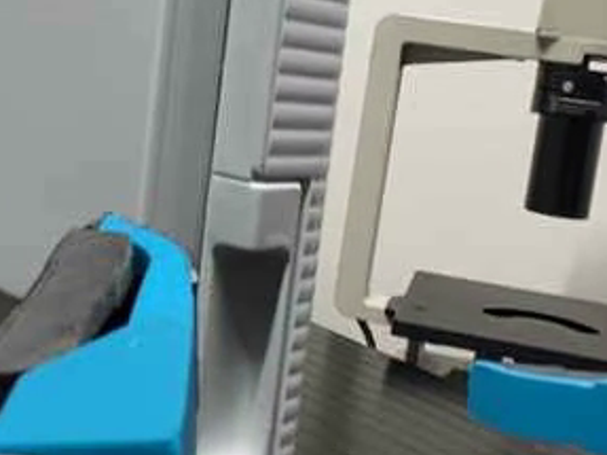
[request] am i right that pixel <354, 288> is further from camera than pixel <580, 238>
[reply] no
[request] Based on this photo, what's the distance between pixel <485, 212> and pixel <341, 453> (inches)? No need to be exact. Write numbers in words.
[reply] nineteen inches
[request] Is pixel <485, 212> more remote from the camera than pixel <341, 453>?
[reply] yes
